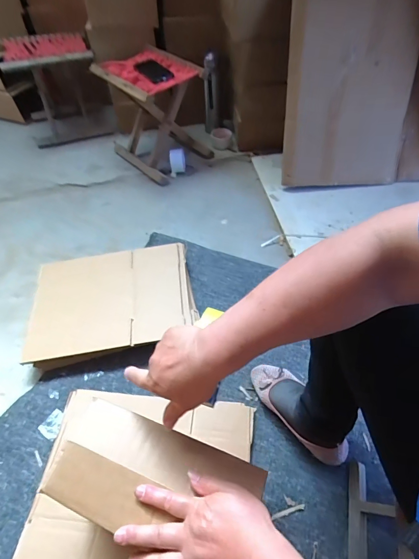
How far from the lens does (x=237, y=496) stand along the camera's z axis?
13.98 inches

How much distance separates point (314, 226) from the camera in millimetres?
1007

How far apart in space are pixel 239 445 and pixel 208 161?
41.38 inches

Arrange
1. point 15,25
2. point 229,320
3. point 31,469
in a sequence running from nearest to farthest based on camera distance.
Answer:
point 229,320 < point 31,469 < point 15,25

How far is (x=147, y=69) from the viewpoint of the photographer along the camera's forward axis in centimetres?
117.5

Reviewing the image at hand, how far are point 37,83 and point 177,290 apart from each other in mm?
1179

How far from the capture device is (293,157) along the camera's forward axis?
1.31 meters

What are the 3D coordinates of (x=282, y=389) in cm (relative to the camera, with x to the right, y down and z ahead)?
(15.0, 22.6, 65.3)

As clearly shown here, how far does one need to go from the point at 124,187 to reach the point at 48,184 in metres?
0.31

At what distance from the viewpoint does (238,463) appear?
413 millimetres

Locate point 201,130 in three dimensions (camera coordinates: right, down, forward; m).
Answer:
(-0.030, -0.661, 1.465)

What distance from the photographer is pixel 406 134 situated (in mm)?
1062

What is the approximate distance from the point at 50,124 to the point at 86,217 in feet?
2.10

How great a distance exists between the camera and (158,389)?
37.5 cm

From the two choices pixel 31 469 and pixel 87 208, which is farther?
pixel 87 208

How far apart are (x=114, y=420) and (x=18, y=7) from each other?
168.7 centimetres

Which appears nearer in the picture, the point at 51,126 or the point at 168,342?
the point at 168,342

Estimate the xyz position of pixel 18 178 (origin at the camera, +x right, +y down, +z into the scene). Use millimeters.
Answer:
(-752, -399, 1340)

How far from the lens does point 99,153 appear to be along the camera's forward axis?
4.557 feet

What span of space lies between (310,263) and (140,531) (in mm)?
343

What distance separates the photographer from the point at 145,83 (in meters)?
1.13

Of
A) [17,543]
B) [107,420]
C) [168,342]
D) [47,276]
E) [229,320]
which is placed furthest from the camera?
[47,276]

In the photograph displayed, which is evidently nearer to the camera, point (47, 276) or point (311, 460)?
point (311, 460)
